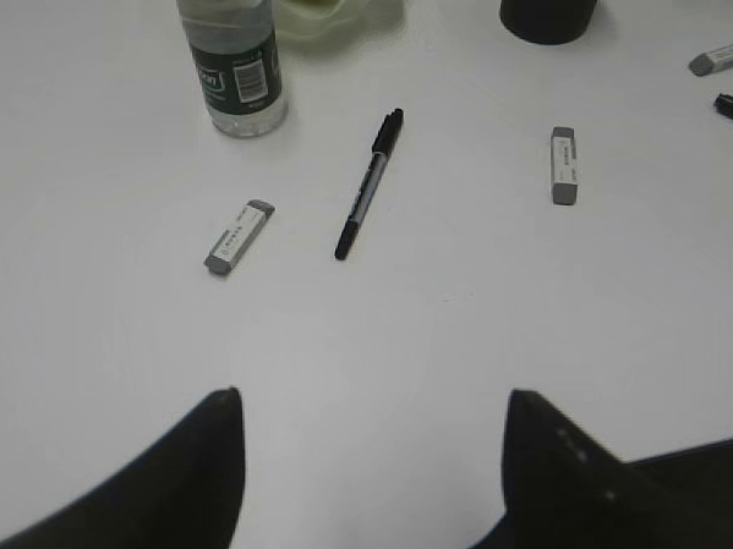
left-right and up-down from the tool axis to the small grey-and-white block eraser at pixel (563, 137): 0.144 meters to the right / 0.005 meters up
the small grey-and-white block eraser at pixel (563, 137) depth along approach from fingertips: 0.346 meters
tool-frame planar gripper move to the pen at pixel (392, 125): 0.020 meters to the right / 0.013 meters up
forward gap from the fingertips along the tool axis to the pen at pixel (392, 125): 0.357 meters
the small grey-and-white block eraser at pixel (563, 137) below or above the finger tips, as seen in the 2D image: above
